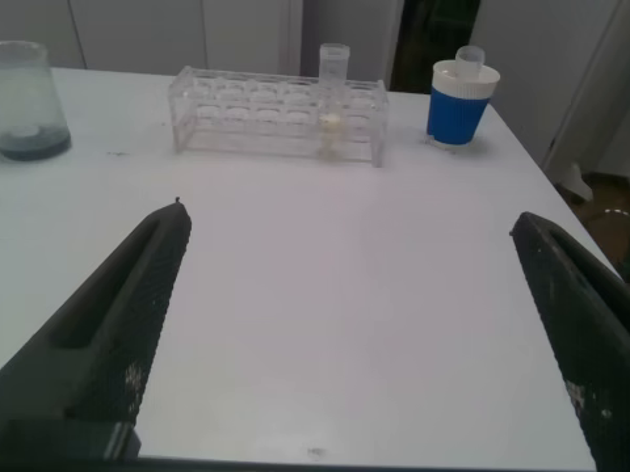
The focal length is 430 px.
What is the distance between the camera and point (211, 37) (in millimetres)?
1316

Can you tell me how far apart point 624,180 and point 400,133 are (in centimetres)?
180.1

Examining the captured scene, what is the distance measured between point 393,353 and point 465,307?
0.255 feet

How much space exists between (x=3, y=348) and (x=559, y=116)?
1.711m

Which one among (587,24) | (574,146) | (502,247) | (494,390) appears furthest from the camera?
(574,146)

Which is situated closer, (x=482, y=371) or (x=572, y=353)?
(x=572, y=353)

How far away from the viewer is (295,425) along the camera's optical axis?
254 millimetres

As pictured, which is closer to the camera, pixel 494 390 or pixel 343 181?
pixel 494 390

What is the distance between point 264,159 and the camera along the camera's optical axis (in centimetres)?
48.9

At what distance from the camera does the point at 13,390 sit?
2.61 inches

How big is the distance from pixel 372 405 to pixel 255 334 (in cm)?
9.3

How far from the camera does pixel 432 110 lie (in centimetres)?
52.9

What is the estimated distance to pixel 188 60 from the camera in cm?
137.8

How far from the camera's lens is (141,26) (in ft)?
4.304

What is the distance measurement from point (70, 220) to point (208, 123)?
19.8 cm

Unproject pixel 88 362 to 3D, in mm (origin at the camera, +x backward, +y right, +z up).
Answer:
(-72, -39, -22)

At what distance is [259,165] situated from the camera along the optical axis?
1.567 feet

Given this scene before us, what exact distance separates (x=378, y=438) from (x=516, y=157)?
414 millimetres

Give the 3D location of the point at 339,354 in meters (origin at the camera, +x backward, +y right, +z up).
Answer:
(-0.293, 0.017, -0.082)

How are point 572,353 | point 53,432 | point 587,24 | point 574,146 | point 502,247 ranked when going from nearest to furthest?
point 53,432 → point 572,353 → point 502,247 → point 587,24 → point 574,146

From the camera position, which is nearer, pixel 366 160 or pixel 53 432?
pixel 53 432

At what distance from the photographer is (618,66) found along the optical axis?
147.1 cm

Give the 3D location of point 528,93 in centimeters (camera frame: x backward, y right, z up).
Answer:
(-151.1, 76.1, 50.8)
